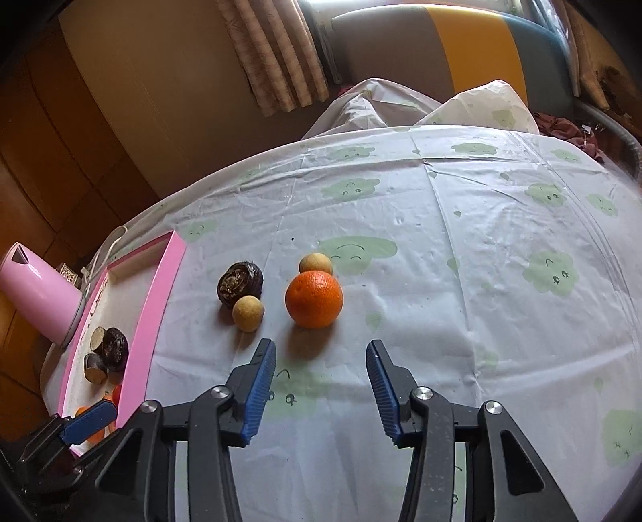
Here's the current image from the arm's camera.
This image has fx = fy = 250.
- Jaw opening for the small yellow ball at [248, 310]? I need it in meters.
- 0.024 meters
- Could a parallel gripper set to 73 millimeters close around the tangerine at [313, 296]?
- yes
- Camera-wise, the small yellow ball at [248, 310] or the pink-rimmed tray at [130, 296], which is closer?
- the small yellow ball
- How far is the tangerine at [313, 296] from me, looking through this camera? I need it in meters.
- 0.152 meters
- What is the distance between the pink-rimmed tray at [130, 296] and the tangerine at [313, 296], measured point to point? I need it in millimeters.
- 293 millimeters
